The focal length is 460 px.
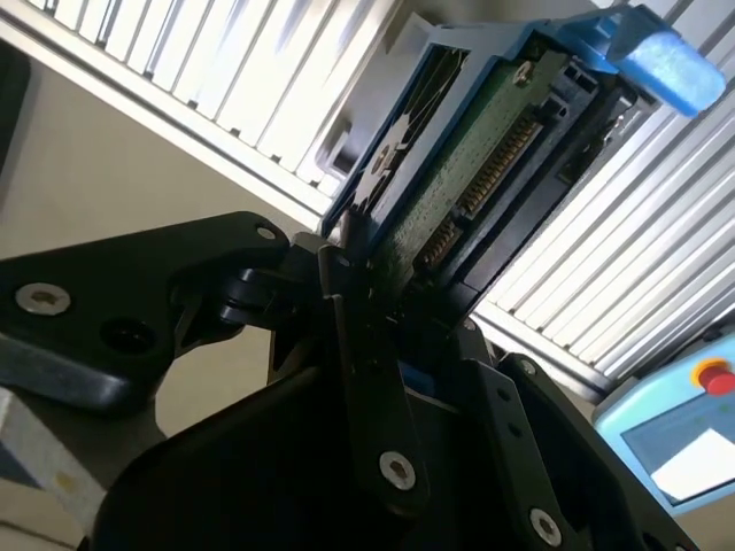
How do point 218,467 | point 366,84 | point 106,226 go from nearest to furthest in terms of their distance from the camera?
point 218,467 < point 366,84 < point 106,226

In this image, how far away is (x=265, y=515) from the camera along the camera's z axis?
6.0cm

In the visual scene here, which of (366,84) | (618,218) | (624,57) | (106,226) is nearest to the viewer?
(624,57)

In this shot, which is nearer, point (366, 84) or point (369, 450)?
point (369, 450)

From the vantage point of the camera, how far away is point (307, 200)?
427 millimetres

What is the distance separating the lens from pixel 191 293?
0.093m

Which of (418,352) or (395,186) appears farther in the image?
(395,186)

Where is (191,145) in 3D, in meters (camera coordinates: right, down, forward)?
(-0.158, -0.116, 0.411)

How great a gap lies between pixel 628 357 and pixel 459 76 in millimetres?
458

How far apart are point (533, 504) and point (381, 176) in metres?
0.124

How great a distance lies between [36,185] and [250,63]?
1280mm

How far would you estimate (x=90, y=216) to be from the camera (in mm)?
1347

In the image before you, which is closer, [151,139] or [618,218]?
[618,218]

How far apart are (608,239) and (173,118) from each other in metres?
0.413

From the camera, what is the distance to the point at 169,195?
129.5 centimetres

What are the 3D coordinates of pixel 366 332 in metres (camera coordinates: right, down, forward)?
(0.000, 0.012, 0.095)

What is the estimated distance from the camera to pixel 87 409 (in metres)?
0.063

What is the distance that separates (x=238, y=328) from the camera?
0.108m

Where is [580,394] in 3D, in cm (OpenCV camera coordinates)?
(24.4, 13.8, 51.4)

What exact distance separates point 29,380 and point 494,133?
0.341 ft

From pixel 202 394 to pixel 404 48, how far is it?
1.579 m

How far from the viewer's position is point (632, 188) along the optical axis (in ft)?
1.311

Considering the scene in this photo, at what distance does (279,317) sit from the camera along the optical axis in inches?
4.41
